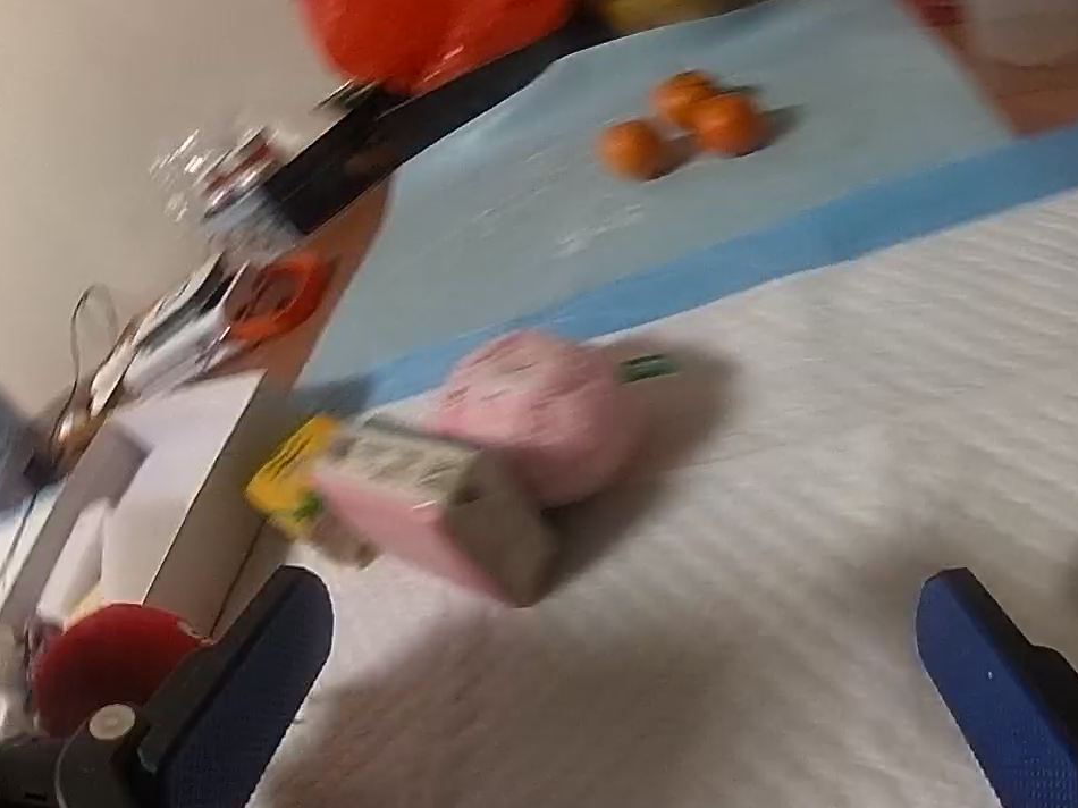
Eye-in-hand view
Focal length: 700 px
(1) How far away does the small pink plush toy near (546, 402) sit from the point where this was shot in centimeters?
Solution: roughly 20.1cm
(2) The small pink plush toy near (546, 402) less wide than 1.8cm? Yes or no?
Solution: no
